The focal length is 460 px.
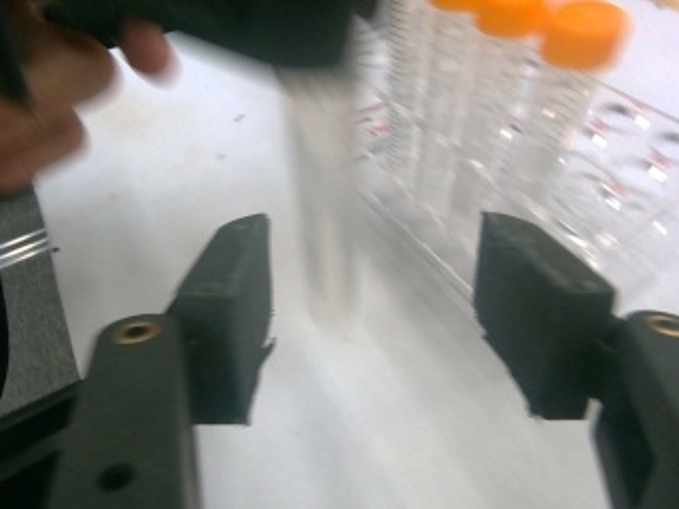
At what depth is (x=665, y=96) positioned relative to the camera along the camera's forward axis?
0.303m

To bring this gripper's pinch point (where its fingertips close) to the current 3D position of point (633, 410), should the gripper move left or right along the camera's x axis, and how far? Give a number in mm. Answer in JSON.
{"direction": "right", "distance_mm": 33}

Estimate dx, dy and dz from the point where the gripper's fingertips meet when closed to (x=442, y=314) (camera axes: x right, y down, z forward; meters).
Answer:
(0.037, 0.021, 0.094)

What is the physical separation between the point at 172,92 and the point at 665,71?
0.351m

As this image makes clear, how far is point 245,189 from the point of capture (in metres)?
0.265

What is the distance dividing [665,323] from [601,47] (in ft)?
0.266

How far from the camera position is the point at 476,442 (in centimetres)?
17.1

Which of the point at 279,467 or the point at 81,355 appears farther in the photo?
the point at 81,355

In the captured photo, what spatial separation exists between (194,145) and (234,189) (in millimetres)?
54

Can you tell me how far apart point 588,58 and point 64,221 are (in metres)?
0.259

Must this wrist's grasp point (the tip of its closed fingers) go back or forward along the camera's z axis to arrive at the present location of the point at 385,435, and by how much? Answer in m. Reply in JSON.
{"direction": "forward", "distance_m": 0.062}

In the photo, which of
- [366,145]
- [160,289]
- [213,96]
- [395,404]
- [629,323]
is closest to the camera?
[629,323]

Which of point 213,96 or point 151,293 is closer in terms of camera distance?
point 151,293

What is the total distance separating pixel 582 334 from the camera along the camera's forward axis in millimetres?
77

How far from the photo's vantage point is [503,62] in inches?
5.69

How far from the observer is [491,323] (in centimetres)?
10.0

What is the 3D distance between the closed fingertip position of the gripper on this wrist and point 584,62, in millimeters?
81

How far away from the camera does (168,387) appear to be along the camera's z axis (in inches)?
2.41

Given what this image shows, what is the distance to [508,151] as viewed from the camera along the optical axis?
0.528 ft

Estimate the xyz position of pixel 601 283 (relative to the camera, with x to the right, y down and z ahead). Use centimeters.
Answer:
(4.4, 0.5, 7.7)

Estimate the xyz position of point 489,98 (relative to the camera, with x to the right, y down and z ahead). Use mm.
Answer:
(51, -53, 157)

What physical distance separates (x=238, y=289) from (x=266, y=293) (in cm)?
2.1

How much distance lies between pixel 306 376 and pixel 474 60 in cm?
13.5

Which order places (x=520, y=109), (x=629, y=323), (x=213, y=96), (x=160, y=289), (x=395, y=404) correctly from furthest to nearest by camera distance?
(x=213, y=96) → (x=160, y=289) → (x=395, y=404) → (x=520, y=109) → (x=629, y=323)

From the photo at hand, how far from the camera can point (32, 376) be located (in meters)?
0.947

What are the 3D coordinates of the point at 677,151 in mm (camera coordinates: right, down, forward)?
(121, -37, 163)

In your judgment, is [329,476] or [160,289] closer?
[329,476]
